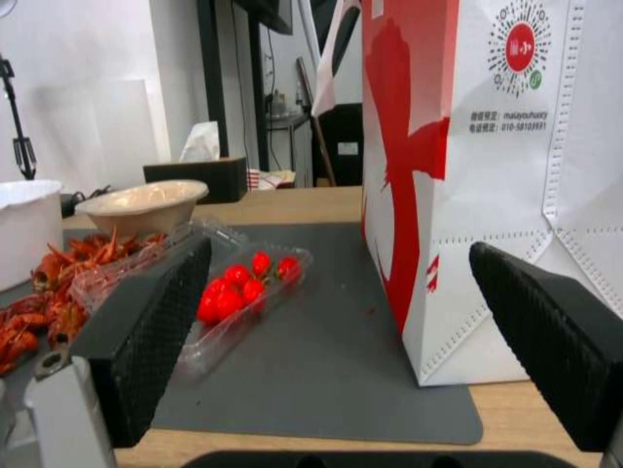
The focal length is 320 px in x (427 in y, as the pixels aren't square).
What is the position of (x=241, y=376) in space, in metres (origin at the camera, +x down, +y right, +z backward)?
(0.098, -0.067, -0.289)

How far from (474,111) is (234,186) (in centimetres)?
63.3

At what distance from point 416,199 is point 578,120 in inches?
4.34

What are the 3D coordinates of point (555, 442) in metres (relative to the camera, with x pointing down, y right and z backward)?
(0.110, 0.170, -0.220)

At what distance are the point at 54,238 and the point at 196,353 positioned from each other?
394mm

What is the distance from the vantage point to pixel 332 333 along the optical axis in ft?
1.09

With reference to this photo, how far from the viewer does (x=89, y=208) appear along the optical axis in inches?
19.99

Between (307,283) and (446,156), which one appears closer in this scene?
(446,156)

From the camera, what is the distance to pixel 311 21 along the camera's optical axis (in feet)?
3.89

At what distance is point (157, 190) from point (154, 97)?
1.105 feet

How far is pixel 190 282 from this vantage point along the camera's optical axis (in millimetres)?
106

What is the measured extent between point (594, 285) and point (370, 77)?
0.796ft

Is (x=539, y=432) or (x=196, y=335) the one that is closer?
(x=539, y=432)

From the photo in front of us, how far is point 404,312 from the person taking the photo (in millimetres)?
284

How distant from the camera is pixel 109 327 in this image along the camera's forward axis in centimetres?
7.8

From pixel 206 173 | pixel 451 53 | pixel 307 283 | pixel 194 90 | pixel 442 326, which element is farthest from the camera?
pixel 194 90

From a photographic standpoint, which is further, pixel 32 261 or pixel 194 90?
pixel 194 90

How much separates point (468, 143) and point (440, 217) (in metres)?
0.04

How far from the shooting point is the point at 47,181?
22.14 inches

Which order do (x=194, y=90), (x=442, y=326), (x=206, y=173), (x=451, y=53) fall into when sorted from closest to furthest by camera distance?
1. (x=451, y=53)
2. (x=442, y=326)
3. (x=206, y=173)
4. (x=194, y=90)

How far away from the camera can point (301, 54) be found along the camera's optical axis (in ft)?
8.66

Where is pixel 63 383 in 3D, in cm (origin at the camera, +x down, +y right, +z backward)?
(2.4, -5.3, -6.6)

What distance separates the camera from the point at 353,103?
271.6cm
